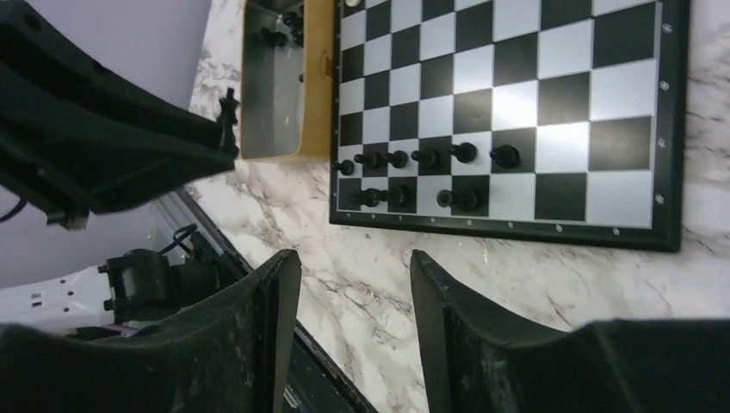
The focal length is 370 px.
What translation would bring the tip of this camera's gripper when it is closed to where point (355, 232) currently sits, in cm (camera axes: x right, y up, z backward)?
(-0.7, -0.6, -23.5)

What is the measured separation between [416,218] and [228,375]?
0.833ft

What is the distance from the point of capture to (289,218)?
0.458 metres

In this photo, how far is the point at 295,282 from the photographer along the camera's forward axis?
0.136 meters

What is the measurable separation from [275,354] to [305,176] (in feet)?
1.130

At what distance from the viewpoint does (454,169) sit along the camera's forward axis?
0.292 meters

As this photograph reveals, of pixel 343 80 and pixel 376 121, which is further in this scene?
pixel 343 80

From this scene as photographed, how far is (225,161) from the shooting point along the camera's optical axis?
0.772 feet

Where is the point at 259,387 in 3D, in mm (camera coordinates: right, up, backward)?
(-27, -44, -92)

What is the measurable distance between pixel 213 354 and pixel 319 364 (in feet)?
1.270

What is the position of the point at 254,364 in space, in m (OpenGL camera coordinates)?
(-0.027, -0.037, -0.088)

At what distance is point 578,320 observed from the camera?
0.249 m

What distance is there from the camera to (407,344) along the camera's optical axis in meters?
0.343

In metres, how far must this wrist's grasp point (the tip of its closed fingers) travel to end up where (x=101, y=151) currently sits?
0.152

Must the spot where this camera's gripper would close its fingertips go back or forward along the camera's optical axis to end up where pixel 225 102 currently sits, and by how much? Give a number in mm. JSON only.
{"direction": "forward", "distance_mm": 82}

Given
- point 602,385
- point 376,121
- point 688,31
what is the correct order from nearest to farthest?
point 602,385
point 688,31
point 376,121

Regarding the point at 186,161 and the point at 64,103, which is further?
the point at 186,161

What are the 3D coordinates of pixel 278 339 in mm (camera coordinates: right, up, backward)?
(-26, -38, -109)

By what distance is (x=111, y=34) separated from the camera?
0.570 meters

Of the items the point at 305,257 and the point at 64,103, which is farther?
the point at 305,257

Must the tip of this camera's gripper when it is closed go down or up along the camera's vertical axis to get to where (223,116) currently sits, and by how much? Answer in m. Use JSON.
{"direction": "up", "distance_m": 0.077}

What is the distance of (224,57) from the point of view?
0.562 metres

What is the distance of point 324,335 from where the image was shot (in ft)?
1.366

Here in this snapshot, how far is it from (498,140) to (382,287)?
0.576 feet

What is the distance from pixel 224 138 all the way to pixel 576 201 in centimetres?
22.8

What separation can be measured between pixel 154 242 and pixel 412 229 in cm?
63.1

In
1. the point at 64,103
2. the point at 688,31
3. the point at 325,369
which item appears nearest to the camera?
the point at 64,103
